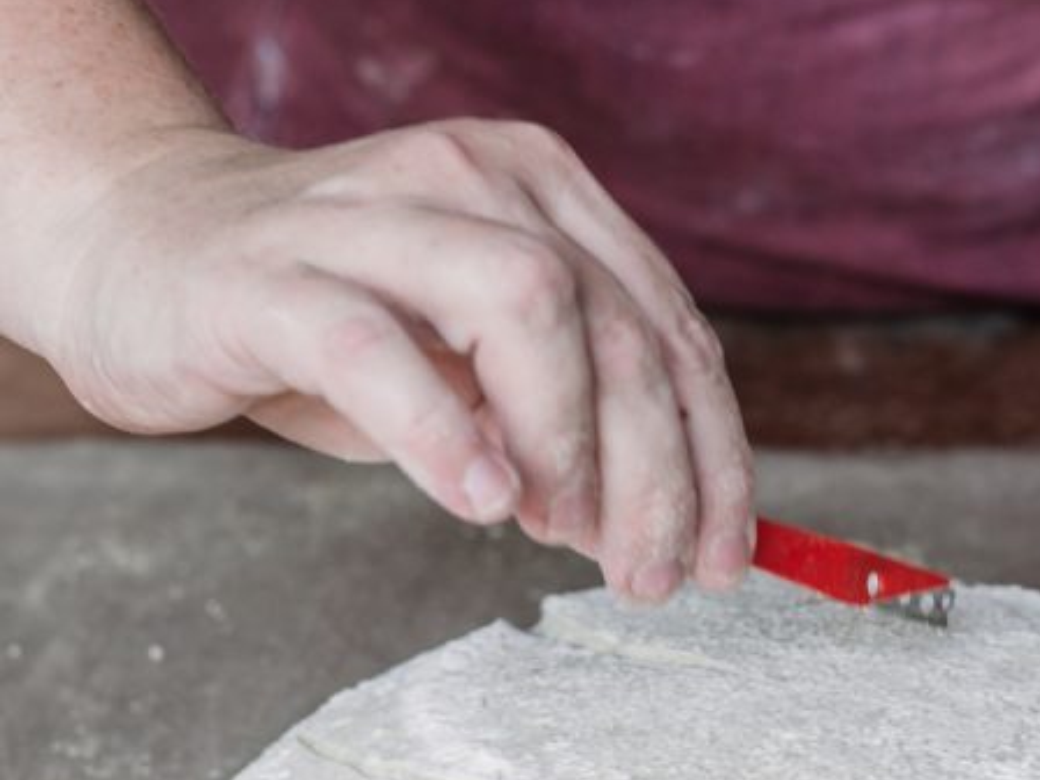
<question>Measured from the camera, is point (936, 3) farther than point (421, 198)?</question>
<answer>Yes</answer>
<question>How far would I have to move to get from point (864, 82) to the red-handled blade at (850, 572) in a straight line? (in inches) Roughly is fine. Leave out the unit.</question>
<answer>10</answer>
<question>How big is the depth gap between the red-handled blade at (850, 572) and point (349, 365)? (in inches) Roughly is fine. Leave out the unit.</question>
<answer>6</answer>
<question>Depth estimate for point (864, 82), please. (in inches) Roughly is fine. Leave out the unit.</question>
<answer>47</answer>
